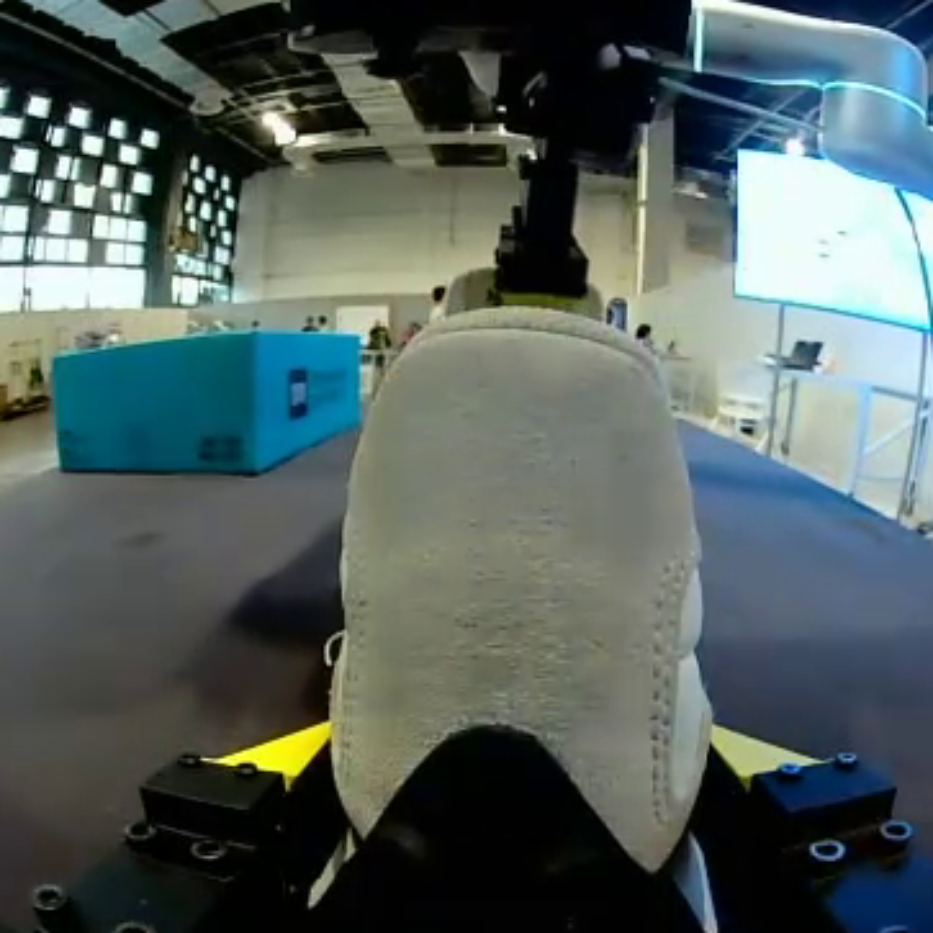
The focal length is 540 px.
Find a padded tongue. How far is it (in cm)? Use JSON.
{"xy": [523, 600], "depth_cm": 8.4}
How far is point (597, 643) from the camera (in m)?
0.083
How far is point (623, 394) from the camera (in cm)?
9.2
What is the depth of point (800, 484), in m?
0.588
